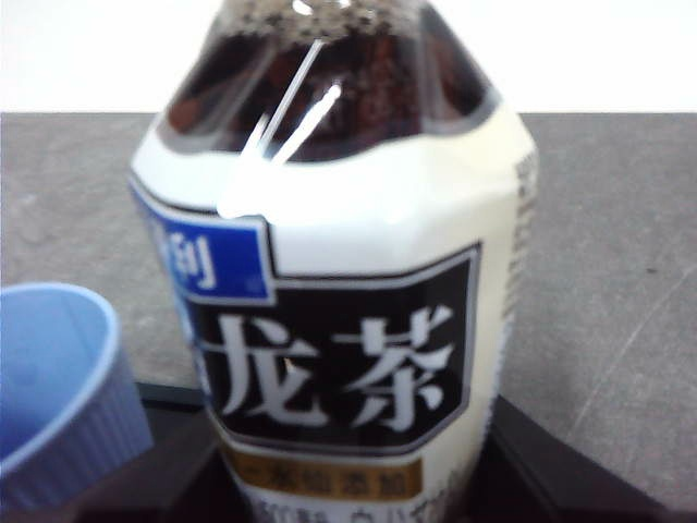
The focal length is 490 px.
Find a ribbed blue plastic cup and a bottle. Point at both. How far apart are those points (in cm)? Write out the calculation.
Ribbed blue plastic cup: at (73, 424), depth ≈ 12.1 cm
Bottle: at (332, 180), depth ≈ 5.3 cm
Difference in the image plane ≈ 8.3 cm
Depth difference = 12.1 - 5.3 = 6.8 cm
Straight-line distance = sqrt(difference in the image plane^2 + depth difference^2) = sqrt(8.3^2 + 6.8^2) = 10.7 cm
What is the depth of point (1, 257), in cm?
38.1
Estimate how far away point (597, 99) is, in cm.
52.5
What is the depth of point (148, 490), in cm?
7.0
